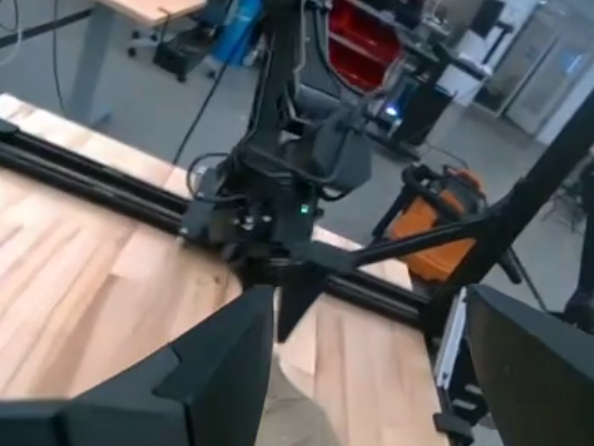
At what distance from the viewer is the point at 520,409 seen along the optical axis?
0.080 metres

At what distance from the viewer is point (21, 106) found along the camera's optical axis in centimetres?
79.5

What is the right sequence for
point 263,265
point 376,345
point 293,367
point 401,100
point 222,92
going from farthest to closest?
point 401,100
point 222,92
point 376,345
point 293,367
point 263,265

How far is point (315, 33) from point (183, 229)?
1.062ft

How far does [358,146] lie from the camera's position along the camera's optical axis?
46.7cm

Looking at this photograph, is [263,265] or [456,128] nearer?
[263,265]

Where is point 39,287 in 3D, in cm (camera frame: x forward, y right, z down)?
(54.0, -28.0, 7.1)

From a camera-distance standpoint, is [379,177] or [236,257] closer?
[236,257]

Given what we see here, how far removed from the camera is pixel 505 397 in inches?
3.35

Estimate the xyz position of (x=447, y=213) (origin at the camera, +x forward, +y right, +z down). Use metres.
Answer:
(2.502, 0.800, -0.051)

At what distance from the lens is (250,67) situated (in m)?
4.546

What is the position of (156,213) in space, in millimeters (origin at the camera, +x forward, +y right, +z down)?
(714, -203, -14)

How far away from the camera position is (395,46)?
177.00 inches

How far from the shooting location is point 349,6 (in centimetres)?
436.8

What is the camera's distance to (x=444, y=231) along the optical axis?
2.271 ft

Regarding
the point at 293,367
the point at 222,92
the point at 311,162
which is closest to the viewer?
the point at 311,162

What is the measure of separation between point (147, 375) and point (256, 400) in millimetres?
30

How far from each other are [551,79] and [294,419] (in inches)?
206.21

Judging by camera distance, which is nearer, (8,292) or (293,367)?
(8,292)

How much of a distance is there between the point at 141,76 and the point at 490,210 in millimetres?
3184

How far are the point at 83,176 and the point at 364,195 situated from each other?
2.950 meters

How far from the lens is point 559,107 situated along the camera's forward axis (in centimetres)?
487.5

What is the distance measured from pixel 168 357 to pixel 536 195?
2.225 feet
